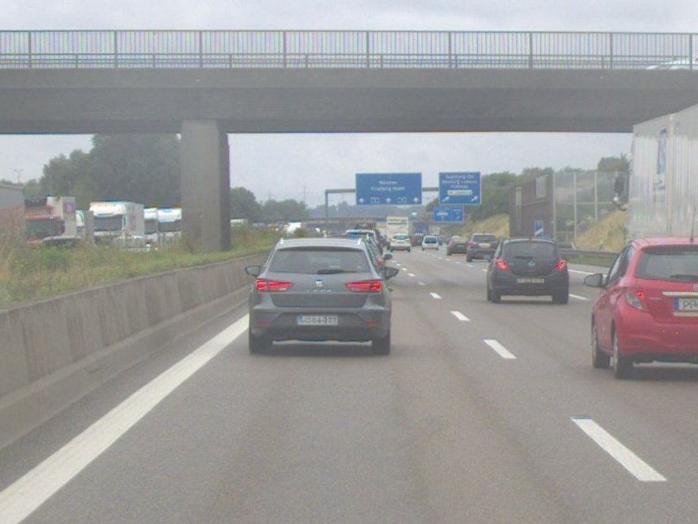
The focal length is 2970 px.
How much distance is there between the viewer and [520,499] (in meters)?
17.6

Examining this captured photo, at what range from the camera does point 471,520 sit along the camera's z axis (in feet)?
53.6

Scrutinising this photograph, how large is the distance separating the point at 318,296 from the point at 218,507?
55.8ft

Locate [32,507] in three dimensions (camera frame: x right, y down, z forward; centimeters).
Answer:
(-180, 138, 1692)

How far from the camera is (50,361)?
2288 centimetres

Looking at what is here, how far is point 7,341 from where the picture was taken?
2057 centimetres

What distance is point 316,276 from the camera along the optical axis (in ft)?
111

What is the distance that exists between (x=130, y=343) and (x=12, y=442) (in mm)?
10003

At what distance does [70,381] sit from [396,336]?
10.3 metres

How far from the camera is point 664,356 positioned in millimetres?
29223

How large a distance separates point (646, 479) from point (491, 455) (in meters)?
2.24

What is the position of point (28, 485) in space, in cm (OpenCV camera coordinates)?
(-198, 137, 1838)

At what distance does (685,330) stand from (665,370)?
1.53 ft

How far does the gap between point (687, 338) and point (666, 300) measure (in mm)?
486

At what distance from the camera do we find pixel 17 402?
68.1 ft

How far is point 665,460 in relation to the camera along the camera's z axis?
20.5 m

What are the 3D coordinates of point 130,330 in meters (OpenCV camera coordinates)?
(-2.19, 0.69, 29.86)

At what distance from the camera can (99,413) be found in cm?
2533

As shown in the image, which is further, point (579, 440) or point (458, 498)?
point (579, 440)
